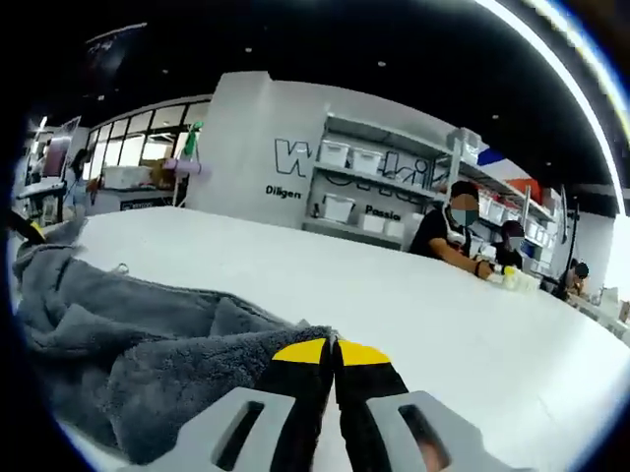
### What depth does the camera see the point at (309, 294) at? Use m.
0.34

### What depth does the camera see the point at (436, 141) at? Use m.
2.43

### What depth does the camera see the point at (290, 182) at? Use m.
2.52

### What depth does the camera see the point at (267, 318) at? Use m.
0.22

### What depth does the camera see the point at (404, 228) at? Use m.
2.12

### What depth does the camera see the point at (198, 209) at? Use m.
2.40

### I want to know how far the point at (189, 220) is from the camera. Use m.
0.68

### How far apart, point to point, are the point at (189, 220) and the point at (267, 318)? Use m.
0.68

